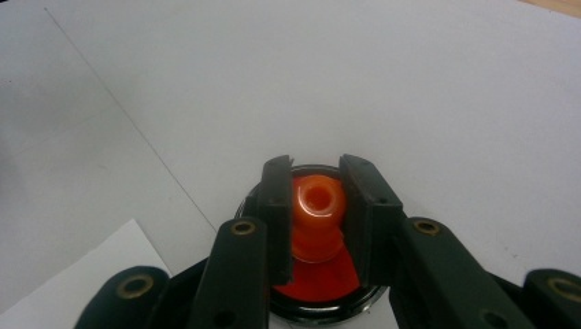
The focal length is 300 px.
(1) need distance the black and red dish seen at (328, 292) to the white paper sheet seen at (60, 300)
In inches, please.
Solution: Looks like 4.4 inches.
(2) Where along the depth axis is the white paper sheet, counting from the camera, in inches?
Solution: I'd estimate 4.9 inches.
